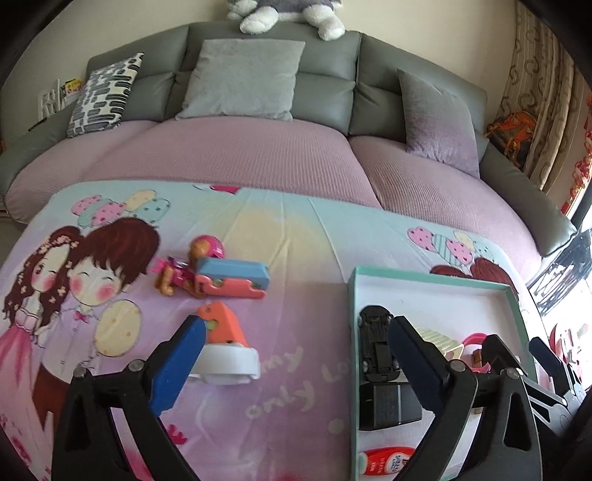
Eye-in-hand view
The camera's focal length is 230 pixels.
The segment joining the black plug at 389,405 and the cartoon-print cloth at 296,236 has a length of 21.8 centimeters.
Comparing how far the black plug at 389,405 and the orange toy at 222,322 are from the camera, the farther is the orange toy.
A string stretched from the mauve cover at 241,155 to pixel 230,263 would measure 34.0 centimeters.
Ranking the cartoon-print cloth at 296,236 and the black toy car at 376,340 by depth, the farther comes out as the cartoon-print cloth.
